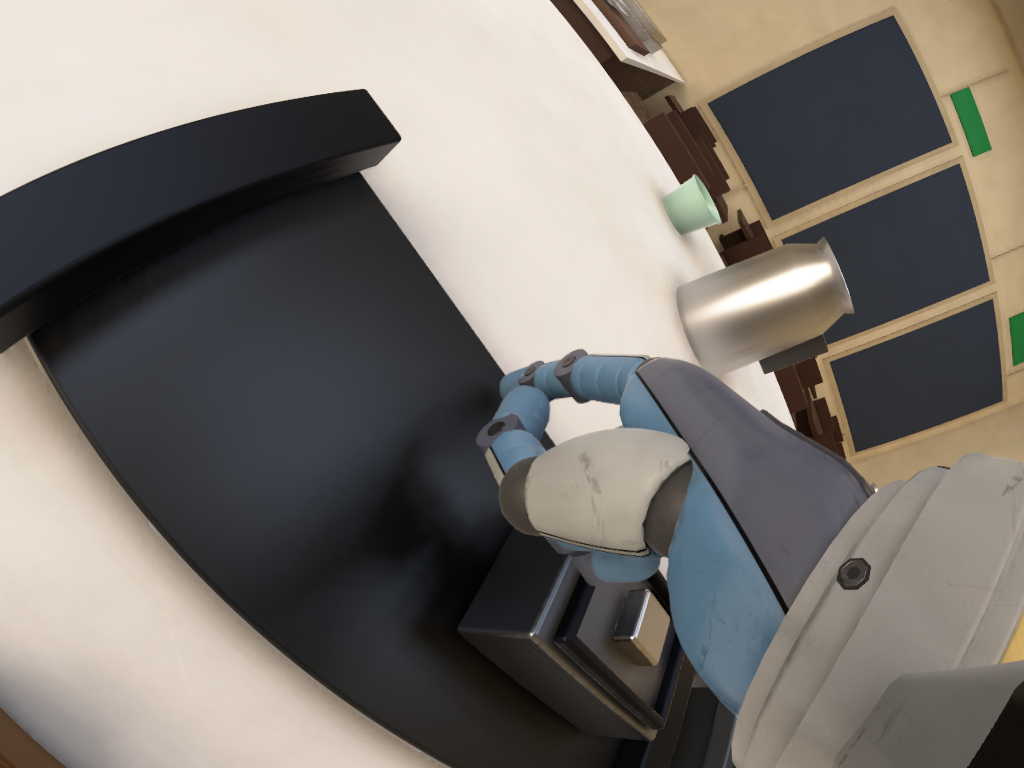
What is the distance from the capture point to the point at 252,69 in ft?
0.52

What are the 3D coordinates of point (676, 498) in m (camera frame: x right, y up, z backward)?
(0.028, -0.019, -0.075)

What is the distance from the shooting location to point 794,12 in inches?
100.49

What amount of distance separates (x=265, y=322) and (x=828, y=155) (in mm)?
4523

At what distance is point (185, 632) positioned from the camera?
9.3cm

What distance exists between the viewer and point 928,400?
12.188ft

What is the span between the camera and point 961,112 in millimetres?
2239

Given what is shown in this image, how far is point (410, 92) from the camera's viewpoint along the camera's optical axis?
0.24 meters

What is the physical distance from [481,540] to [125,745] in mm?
136

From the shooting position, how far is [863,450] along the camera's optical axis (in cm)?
439.6

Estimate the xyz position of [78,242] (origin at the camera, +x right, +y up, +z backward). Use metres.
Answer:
(-0.099, 0.032, -0.072)

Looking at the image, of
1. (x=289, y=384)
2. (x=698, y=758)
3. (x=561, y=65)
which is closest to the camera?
(x=289, y=384)

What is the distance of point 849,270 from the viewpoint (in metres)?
3.54

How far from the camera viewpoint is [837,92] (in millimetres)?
2763

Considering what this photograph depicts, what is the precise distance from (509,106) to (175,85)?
0.861ft

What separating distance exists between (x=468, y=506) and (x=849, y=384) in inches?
209.06

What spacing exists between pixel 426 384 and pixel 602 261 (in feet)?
0.76

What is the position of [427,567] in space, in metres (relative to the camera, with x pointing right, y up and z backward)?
(-0.027, -0.059, -0.143)

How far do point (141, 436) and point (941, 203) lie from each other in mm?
5008

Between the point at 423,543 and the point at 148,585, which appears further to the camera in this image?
the point at 423,543

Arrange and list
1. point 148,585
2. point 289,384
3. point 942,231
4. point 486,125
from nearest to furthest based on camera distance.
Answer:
point 148,585, point 289,384, point 486,125, point 942,231

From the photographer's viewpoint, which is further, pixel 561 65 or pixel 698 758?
pixel 561 65

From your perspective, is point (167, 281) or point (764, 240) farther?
point (764, 240)
